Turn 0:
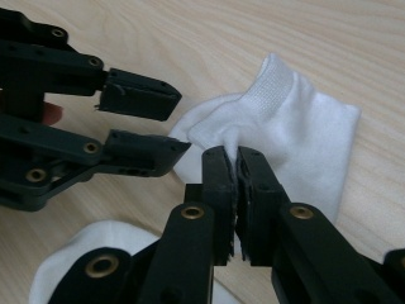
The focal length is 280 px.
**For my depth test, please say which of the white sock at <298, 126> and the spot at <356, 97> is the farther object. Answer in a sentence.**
The spot at <356, 97> is the farther one.

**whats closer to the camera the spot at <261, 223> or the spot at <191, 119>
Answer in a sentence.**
It's the spot at <261, 223>.

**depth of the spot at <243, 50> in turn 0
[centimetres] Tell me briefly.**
Estimated at 19.2 centimeters.

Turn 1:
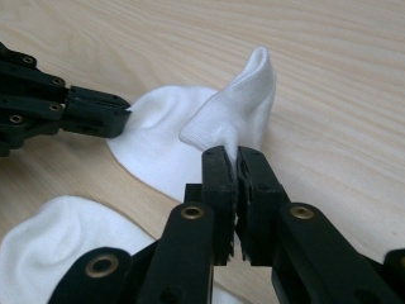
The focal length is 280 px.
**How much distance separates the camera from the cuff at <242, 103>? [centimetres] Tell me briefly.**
10.9 centimeters.

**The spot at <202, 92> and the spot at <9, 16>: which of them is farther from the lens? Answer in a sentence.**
The spot at <9, 16> is more distant.

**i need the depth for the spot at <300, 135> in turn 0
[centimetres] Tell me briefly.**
About 12.3 centimeters.

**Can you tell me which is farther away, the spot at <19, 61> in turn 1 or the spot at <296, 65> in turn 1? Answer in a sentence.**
The farther one is the spot at <296, 65> in turn 1.

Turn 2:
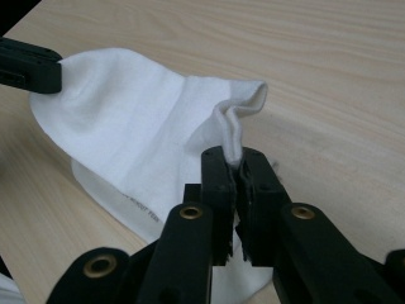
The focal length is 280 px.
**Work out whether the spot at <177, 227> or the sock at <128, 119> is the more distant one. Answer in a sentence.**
The farther one is the sock at <128, 119>.

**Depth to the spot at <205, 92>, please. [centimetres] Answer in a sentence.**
The spot at <205, 92> sits about 14.4 centimeters away.

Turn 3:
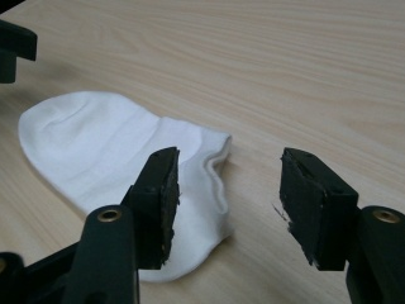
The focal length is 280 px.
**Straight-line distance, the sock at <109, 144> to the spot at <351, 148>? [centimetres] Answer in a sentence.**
They're about 15.6 centimeters apart.

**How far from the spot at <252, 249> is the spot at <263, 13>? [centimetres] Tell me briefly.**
23.2 centimeters

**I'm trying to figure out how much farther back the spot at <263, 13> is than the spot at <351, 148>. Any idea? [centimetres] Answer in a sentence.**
The gap is 10.9 centimeters.

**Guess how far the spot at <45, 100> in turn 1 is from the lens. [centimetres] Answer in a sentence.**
The depth is 16.1 centimeters.

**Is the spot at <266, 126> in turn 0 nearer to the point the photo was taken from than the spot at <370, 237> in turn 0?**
yes

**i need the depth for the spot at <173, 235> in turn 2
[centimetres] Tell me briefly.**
6.2 centimeters, roughly.

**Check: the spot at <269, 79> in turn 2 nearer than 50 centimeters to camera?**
yes

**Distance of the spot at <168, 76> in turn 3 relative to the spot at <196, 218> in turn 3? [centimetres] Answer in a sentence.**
I'd say 14.2 centimeters.

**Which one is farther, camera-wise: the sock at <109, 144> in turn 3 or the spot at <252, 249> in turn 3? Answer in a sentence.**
My answer is the sock at <109, 144> in turn 3.

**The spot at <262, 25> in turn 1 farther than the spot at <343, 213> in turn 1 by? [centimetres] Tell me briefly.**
7.4 centimeters behind.

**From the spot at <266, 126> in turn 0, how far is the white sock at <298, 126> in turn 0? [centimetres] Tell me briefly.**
1.7 centimeters

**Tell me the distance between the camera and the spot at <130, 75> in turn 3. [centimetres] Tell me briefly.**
About 25.0 centimeters.

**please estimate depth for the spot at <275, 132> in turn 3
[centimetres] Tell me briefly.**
17.9 centimeters.

